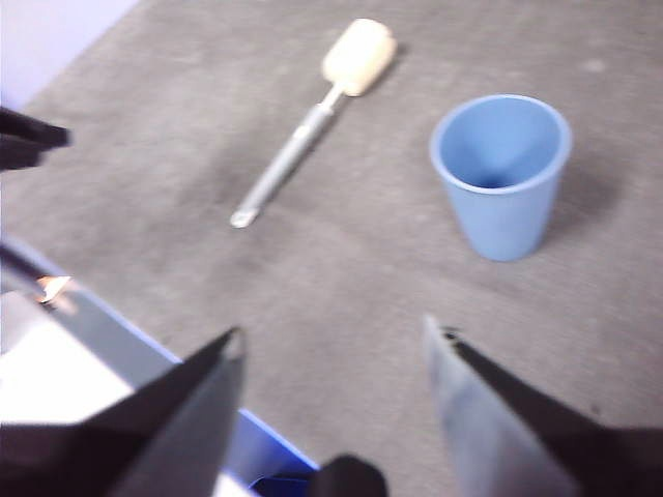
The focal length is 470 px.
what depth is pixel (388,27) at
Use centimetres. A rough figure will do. Around 58 cm.
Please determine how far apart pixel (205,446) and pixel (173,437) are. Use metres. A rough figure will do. Around 0.02 m.
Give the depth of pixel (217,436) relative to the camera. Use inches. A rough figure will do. Around 4 in.
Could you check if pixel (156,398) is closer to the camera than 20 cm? Yes.
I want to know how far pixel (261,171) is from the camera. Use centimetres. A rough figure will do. Around 51 cm.
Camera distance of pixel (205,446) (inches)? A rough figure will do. Around 4 in.
